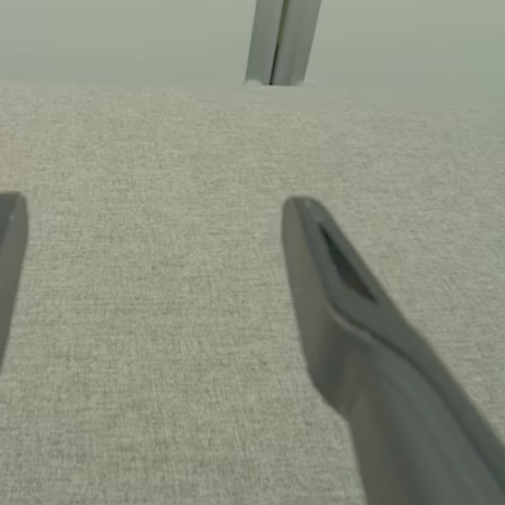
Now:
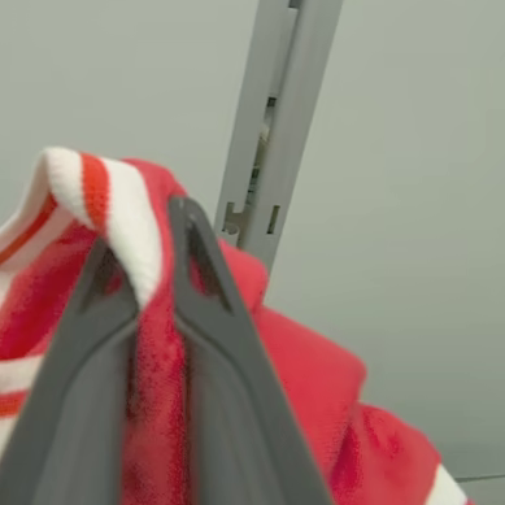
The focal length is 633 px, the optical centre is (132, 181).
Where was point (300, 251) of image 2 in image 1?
out of view
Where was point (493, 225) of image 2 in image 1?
out of view
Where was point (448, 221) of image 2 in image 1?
out of view
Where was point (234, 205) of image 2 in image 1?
out of view
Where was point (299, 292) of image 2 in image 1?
out of view
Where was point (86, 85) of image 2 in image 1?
out of view
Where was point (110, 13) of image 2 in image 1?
out of view
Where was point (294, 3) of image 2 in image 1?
out of view
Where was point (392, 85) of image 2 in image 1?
out of view
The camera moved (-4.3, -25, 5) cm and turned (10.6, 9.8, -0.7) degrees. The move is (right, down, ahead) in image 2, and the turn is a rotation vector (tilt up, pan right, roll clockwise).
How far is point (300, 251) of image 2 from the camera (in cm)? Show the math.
In image 1: out of view, so can't triangulate
Depth ≈ 70.6 cm
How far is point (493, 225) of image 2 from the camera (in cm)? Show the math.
In image 1: out of view, so can't triangulate
Depth ≈ 74.3 cm
